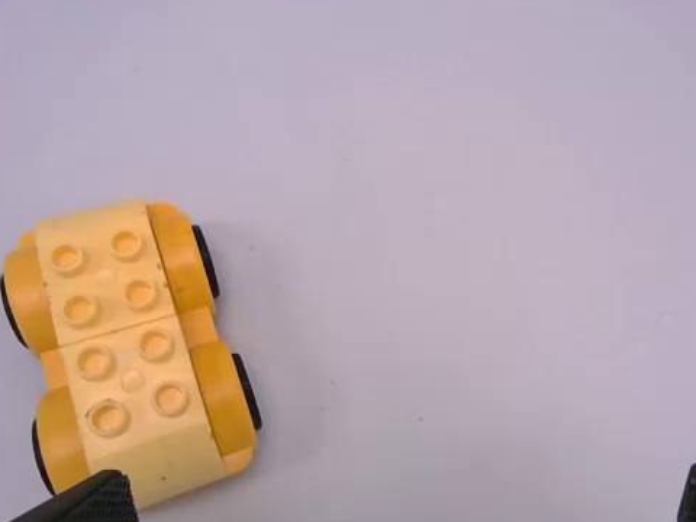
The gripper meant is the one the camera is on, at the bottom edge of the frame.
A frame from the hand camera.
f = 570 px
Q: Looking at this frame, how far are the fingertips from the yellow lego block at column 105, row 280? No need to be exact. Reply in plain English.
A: 116 mm.
